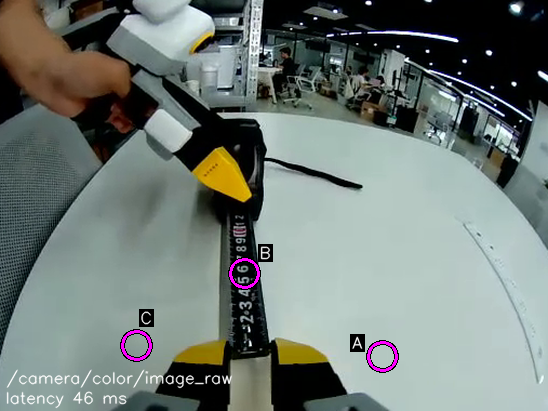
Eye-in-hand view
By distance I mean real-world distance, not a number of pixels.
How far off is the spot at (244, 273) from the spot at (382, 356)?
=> around 11.9 centimeters
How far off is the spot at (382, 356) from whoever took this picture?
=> around 12.3 centimeters
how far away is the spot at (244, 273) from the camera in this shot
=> around 15.3 centimeters
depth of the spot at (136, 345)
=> around 10.9 centimeters
